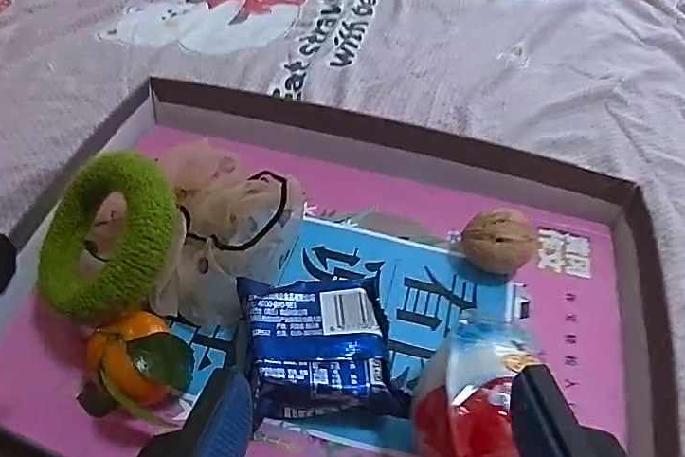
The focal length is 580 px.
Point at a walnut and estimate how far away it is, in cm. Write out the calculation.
Pixel: (497, 238)
Edges: (475, 267), (526, 216)
Apparent size = √((526 - 475)² + (267 - 216)²) = 72 px
True size ≈ 3.5 cm
Depth = focal length · true size / apparent size = 580 · 3.5 / 72 = 28.2 cm
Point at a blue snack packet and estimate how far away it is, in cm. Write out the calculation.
Pixel: (320, 340)
Edges: (246, 348), (387, 346)
Apparent size = √((387 - 246)² + (348 - 346)²) = 141 px
True size ≈ 5.4 cm
Depth = focal length · true size / apparent size = 580 · 5.4 / 141 = 22.2 cm
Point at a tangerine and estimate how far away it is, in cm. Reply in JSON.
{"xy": [135, 355], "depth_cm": 19.8}
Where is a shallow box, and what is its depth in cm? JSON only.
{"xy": [639, 232], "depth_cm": 29.5}
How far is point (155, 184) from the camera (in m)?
0.215
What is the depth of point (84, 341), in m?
0.231
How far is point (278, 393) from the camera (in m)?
0.210
